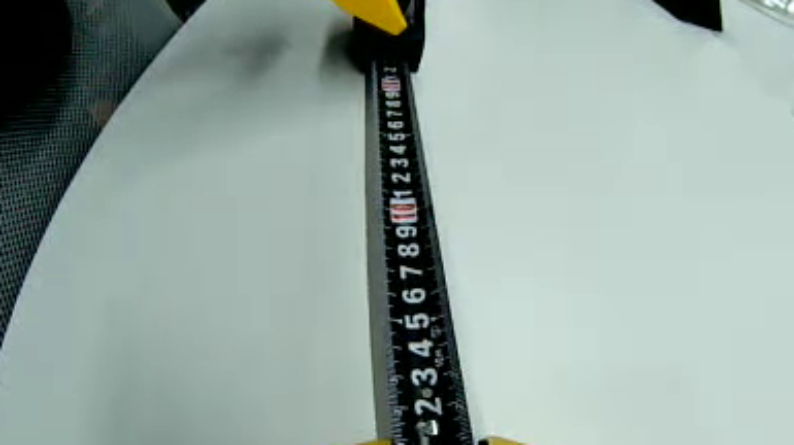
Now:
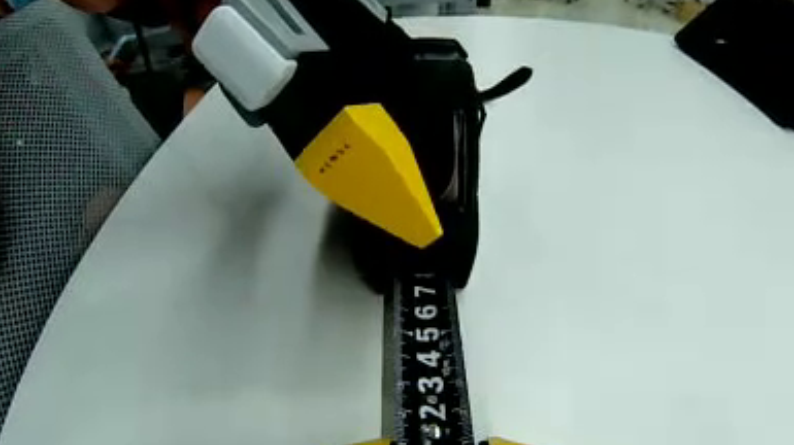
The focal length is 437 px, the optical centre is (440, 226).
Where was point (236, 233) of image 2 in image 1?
[256, 59]
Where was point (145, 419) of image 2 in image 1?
[197, 150]
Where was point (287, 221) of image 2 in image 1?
[293, 50]
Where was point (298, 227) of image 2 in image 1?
[301, 53]
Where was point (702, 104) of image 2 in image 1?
[610, 0]
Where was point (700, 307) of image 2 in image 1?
[575, 93]
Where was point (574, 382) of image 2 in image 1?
[482, 115]
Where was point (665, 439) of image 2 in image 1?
[544, 146]
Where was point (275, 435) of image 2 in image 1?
[292, 141]
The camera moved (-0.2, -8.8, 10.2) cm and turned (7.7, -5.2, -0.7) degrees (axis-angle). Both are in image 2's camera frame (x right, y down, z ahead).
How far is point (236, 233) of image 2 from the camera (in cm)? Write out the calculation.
Match in image 1: (256, 59)
Lens distortion: too large to triangulate
Estimated depth: about 20.8 cm
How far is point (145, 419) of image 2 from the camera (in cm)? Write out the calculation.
Match in image 1: (197, 150)
Lens distortion: too large to triangulate
Estimated depth: about 12.8 cm
